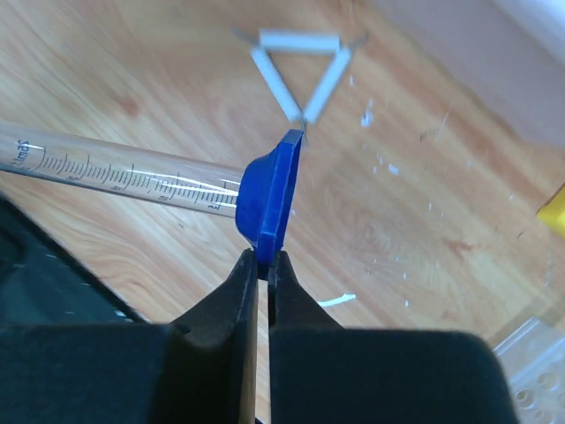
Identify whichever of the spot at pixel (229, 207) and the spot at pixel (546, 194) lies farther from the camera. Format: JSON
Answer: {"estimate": "spot at pixel (546, 194)"}
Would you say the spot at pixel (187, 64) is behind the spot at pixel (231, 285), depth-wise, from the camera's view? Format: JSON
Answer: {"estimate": true}
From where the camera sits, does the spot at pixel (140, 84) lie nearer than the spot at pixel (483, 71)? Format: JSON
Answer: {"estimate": false}
